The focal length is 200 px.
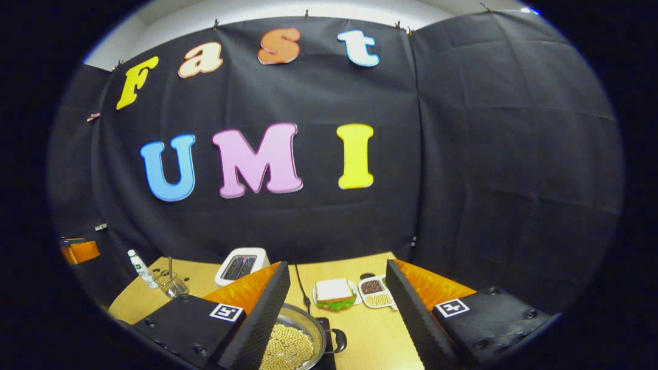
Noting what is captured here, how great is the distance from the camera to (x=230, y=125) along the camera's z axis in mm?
681

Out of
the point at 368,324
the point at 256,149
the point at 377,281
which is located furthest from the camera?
the point at 256,149

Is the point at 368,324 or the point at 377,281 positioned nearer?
the point at 368,324

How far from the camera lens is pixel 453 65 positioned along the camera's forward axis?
601 millimetres

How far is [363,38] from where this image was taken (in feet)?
2.32

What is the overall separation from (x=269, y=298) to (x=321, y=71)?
87.9 centimetres

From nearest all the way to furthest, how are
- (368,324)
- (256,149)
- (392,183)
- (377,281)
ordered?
(368,324) < (377,281) < (256,149) < (392,183)

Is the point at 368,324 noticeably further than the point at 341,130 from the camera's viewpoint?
No

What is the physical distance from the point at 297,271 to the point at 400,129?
829 millimetres

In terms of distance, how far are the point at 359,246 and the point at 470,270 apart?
1.908 ft

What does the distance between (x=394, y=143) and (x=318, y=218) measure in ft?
1.69

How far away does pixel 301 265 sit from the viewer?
0.73 meters

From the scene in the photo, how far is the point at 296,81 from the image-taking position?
69.9 cm

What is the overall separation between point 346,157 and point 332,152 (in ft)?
0.22

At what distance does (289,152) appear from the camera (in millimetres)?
756

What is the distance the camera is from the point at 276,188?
2.537ft

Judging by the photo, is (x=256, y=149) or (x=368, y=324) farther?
(x=256, y=149)

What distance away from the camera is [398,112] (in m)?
0.83

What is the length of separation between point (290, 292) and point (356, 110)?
2.771ft

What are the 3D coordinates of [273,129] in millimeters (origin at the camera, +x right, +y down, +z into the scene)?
(-217, -246, 722)

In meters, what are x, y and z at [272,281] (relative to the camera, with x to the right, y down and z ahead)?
(-0.037, 0.072, 0.111)

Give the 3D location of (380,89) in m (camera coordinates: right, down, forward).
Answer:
(0.236, -0.502, 0.789)

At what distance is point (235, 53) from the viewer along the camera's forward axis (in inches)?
23.67
